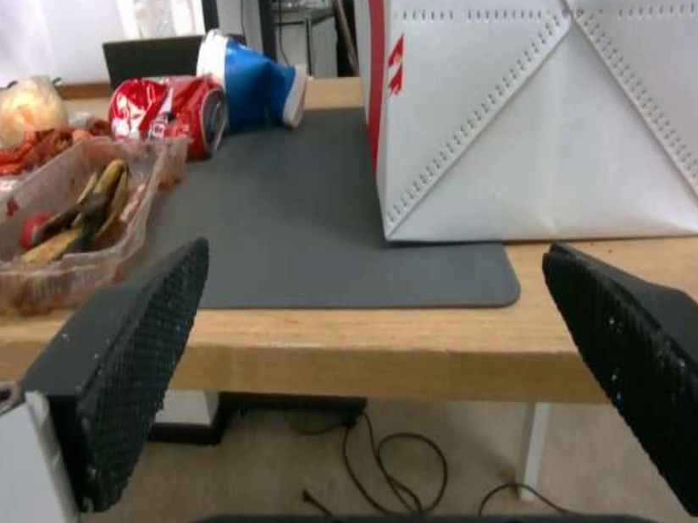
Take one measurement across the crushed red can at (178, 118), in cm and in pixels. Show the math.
Physical span ≈ 13.0 cm
Edges: (108, 118), (227, 118)
Span in pixels = 227 − 108 = 119 px
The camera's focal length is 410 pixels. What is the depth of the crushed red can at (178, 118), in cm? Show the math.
Depth = focal length × physical span / span in pixels = 410 × 13.0 / 119 = 44.8 cm
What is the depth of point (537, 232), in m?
0.226
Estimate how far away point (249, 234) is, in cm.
26.9
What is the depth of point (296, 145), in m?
0.424
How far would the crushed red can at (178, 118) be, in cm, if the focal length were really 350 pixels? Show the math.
Depth = focal length × physical span / span in pixels = 350 × 13.0 / 119 = 38.2 cm
